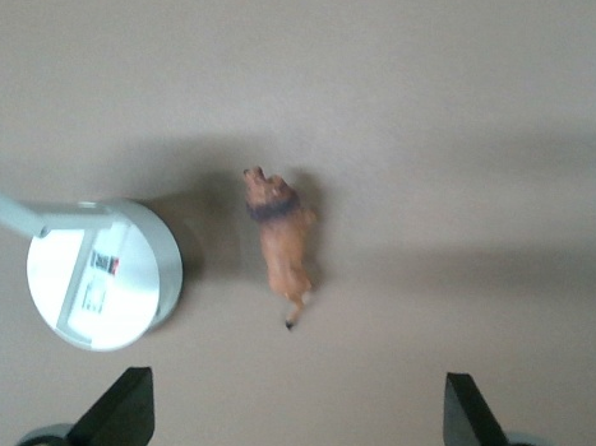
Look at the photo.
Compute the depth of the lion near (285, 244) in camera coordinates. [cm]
33.3cm
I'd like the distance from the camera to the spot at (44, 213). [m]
0.294m
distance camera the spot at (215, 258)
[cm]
40.7cm
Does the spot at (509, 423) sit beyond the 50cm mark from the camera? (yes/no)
No
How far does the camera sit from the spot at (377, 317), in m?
0.381m
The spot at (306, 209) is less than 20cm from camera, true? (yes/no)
No
